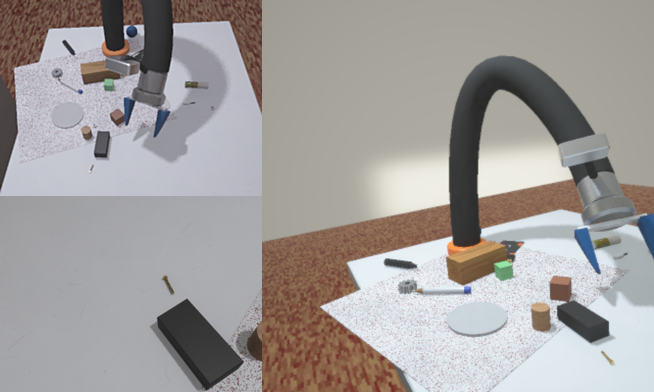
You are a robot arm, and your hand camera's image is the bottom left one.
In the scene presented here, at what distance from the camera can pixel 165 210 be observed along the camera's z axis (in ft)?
0.99

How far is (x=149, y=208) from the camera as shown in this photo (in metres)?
0.31

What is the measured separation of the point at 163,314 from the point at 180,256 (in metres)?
0.08

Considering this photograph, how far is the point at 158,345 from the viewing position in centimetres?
21.9

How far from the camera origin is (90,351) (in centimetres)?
22.5

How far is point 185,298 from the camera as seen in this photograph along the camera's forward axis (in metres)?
0.24

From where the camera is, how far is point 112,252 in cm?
28.0

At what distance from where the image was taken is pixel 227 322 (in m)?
0.22

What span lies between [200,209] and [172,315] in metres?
0.15

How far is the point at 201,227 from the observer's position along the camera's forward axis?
0.920 ft

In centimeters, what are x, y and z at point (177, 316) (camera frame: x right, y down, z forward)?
(3.7, 1.8, 20.7)

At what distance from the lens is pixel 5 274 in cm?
28.5

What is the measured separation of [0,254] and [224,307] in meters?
0.25

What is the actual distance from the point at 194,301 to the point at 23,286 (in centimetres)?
17.5

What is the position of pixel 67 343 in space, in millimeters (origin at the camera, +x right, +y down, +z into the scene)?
(-57, 45, 231)

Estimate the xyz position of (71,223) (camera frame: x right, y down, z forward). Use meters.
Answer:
(-0.071, -0.085, 0.312)
